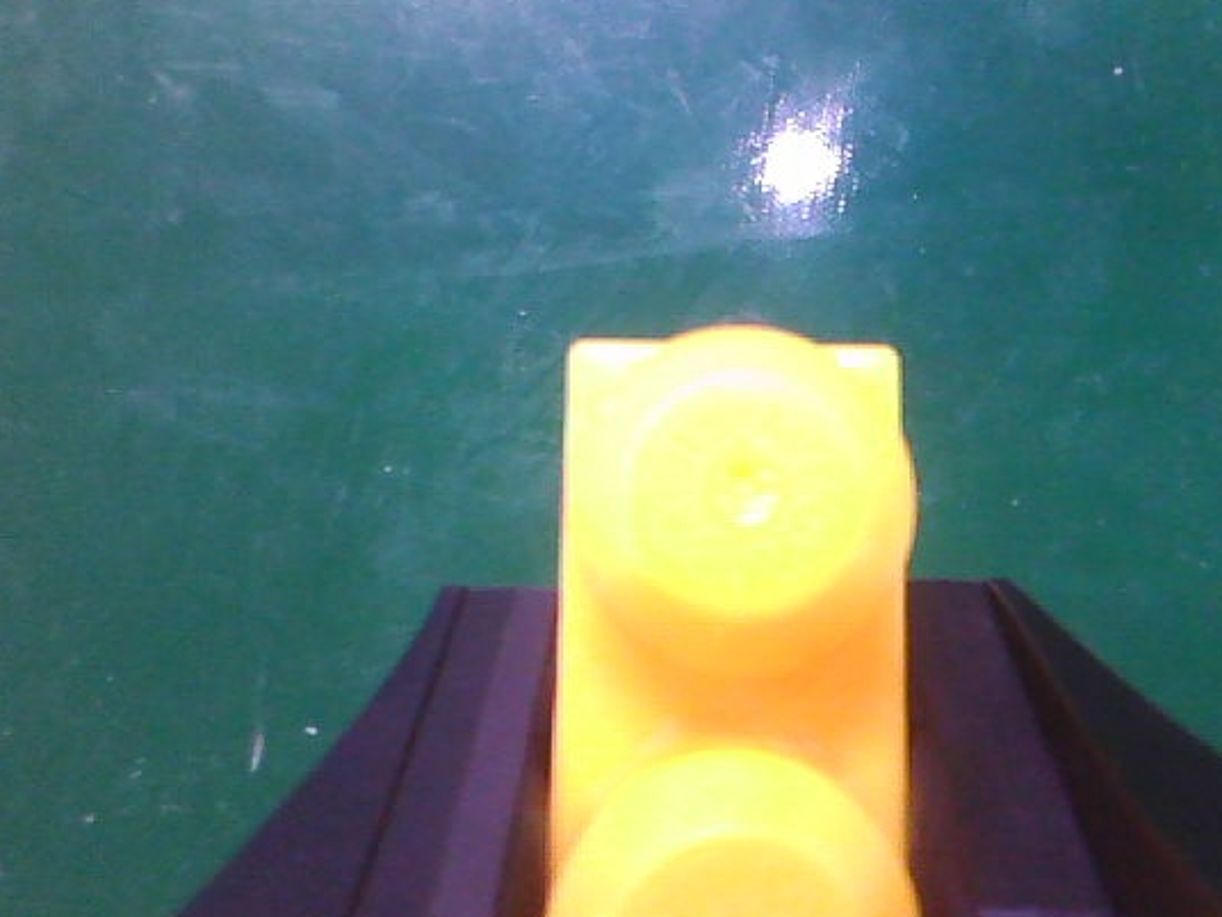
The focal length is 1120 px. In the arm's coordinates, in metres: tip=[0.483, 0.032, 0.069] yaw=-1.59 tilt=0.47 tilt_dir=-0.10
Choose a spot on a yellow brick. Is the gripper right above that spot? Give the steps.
Yellow brick: at (735, 610)
Where the gripper would land: (725, 650)
Gap right in the picture ≈ -0.002 m
Gap up in the picture ≈ 0.008 m
Picture right, in the arm's axes = (cos(yaw), sin(yaw)) = (cos(-1.59), sin(-1.59)) = (-0.019, -1.000)
Picture up, in the arm's axes = (-sin(yaw), cos(yaw)) = (1.000, -0.019)
Move = gap right · picture right + gap up · picture up = -0.002 · (-0.019, -1.000) + 0.008 · (1.000, -0.019) = (0.008, 0.002) m
Goal = tip + move = (0.483, 0.032) + (0.008, 0.002) = (0.491, 0.034) m
Distance to move = √(0.008² + 0.002²) = 0.008 m
Lined up (within 0.02 m)? 0.008 < 0.02, so yes
